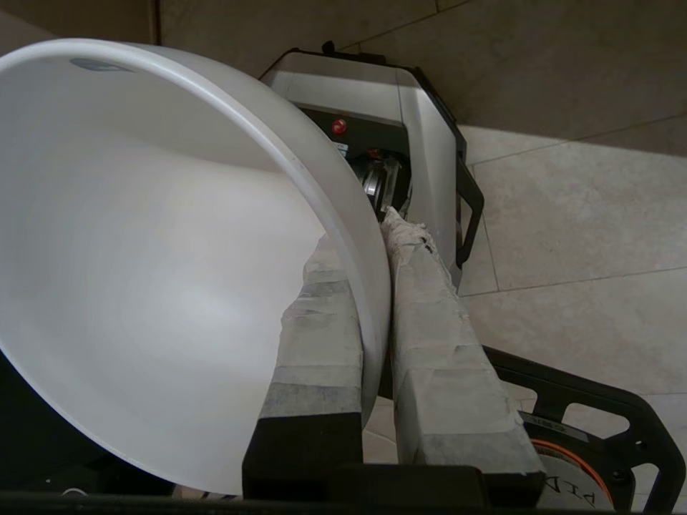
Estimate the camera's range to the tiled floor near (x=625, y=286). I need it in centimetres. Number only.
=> 105.1
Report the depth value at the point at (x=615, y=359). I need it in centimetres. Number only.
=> 112.5
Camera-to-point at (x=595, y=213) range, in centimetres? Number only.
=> 101.4
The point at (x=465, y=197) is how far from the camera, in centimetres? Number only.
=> 88.1
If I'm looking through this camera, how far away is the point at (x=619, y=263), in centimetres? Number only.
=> 103.7
